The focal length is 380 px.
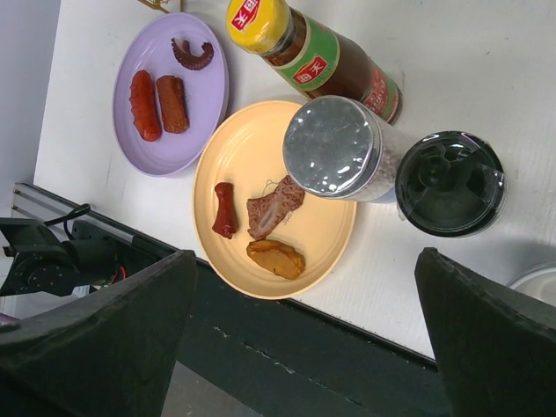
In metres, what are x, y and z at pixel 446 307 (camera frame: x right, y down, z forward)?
(0.052, 0.031, 0.113)

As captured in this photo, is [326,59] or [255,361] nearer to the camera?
[326,59]

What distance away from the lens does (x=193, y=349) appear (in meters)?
0.477

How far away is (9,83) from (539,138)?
76.5 centimetres

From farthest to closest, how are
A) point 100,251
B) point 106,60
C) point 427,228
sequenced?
point 106,60, point 100,251, point 427,228

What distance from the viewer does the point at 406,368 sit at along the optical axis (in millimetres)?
330

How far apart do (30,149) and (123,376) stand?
2.507 ft

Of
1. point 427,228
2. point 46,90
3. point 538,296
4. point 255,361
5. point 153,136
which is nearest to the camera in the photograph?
point 427,228

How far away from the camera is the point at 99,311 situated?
8.8cm

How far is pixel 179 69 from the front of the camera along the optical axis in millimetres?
489

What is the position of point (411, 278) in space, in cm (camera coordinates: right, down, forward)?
(11.9, 6.2, 32.8)

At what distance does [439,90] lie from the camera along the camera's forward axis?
31.7 centimetres

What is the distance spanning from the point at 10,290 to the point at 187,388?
0.758 ft

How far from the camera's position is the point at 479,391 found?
91 millimetres

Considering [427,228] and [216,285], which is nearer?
[427,228]

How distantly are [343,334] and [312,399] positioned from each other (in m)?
0.079

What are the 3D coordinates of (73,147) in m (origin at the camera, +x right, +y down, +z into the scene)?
(-0.325, -0.098, 0.635)

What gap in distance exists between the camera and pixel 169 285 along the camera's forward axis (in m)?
0.124

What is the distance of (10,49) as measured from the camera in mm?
646

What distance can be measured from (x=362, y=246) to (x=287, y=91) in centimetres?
18.2

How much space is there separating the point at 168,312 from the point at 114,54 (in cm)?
56.1

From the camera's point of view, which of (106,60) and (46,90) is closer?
(106,60)

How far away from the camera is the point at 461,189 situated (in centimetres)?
20.1
